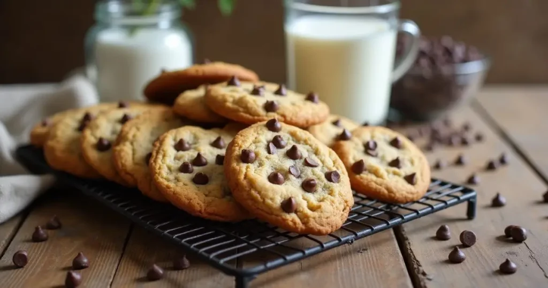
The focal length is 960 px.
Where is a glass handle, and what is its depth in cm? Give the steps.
Pixel: (409, 48)
Edges: (398, 78), (412, 21)
Size in pixels = √((412 - 398)² + (78 - 21)²) = 59 px
Actual size ≈ 5.4 cm
Depth = focal length × actual size / size in pixels = 960 × 5.4 / 59 = 87.9 cm
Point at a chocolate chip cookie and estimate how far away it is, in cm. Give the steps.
Pixel: (288, 178)
Edges: (232, 141), (346, 217)
Size in pixels = √((346 - 232)² + (217 - 141)²) = 137 px
Actual size ≈ 8.6 cm
Depth = focal length × actual size / size in pixels = 960 × 8.6 / 137 = 60.3 cm
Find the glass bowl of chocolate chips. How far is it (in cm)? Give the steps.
Pixel: (438, 78)
Edges: (394, 108), (479, 51)
Size in pixels = √((479 - 394)² + (108 - 51)²) = 102 px
Actual size ≈ 9.6 cm
Depth = focal length × actual size / size in pixels = 960 × 9.6 / 102 = 90.4 cm
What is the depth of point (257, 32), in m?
1.061
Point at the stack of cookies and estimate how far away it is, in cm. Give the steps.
Pixel: (236, 150)
Edges: (36, 125), (428, 174)
Size in pixels = √((428 - 36)² + (174 - 125)²) = 395 px
Actual size ≈ 27.0 cm
Depth = focal length × actual size / size in pixels = 960 × 27.0 / 395 = 65.6 cm
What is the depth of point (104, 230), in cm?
65.5
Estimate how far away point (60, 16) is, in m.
1.030
